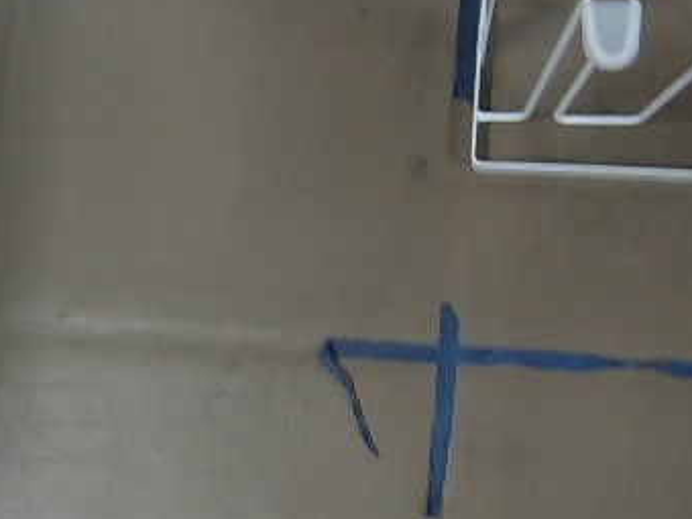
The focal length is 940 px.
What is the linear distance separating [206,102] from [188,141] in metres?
0.023

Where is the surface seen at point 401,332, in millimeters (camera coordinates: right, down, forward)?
(29, 38, 486)

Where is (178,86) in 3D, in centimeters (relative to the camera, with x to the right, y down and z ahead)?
(-9.1, -9.3, 51.3)

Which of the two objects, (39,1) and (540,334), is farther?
(39,1)

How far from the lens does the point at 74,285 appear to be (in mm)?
504

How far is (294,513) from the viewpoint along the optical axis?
1.572 ft

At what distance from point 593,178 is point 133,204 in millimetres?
242

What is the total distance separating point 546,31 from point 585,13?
168mm

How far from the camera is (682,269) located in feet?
1.570

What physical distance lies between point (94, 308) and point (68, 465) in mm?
84

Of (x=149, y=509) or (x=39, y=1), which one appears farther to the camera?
(x=39, y=1)

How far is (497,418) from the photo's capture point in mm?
477

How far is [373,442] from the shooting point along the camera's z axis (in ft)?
1.575

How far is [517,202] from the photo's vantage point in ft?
1.607

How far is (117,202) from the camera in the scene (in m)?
0.508

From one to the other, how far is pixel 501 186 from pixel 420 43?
0.087 m

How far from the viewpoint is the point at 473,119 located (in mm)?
493

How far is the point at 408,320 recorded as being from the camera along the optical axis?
0.487 m

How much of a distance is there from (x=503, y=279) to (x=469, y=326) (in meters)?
0.030

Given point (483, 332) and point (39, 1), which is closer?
point (483, 332)

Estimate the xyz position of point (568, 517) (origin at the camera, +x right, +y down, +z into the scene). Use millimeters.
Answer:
(112, 130, 468)
